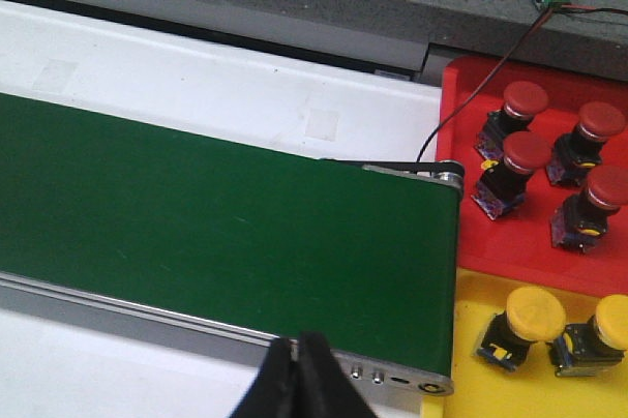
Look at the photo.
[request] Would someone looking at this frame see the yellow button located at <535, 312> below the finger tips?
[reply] nope
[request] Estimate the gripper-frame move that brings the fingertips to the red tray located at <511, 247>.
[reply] 0.184 metres to the right, 0.094 metres down, 0.316 metres forward
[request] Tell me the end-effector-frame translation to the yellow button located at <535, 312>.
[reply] 0.150 metres to the right, 0.090 metres down, 0.194 metres forward
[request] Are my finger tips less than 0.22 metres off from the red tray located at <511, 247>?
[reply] nope
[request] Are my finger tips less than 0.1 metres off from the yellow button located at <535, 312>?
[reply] nope
